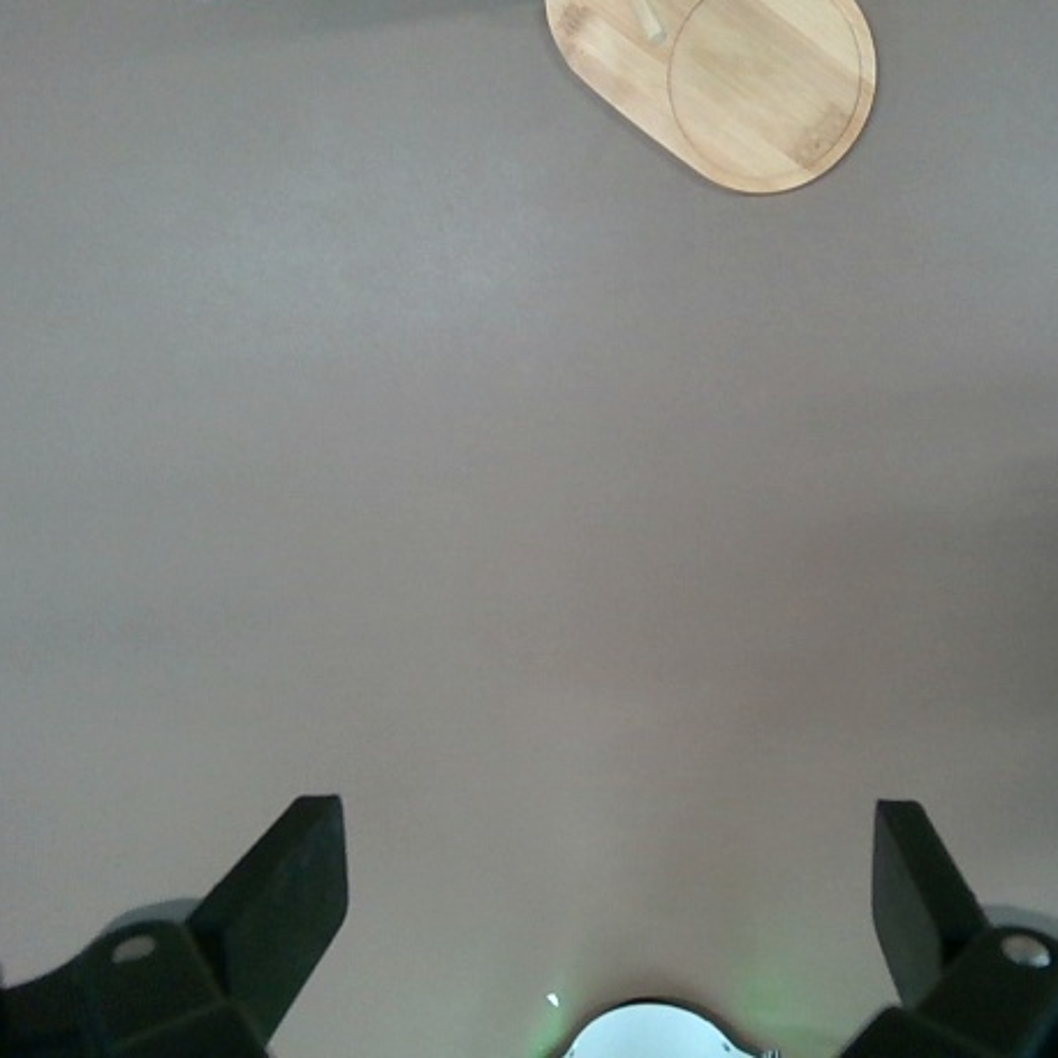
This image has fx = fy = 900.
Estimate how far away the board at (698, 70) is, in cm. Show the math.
Physical size: about 18.7 cm
Edge pixels: (575, 70), (876, 70)
Size in the image = 876 - 575 = 301 px
Distance = focal length * physical size / size in the image = 900 * 18.7 / 301 = 55.9 cm
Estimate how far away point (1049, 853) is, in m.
0.678
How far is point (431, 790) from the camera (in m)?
0.689
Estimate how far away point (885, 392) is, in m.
0.606
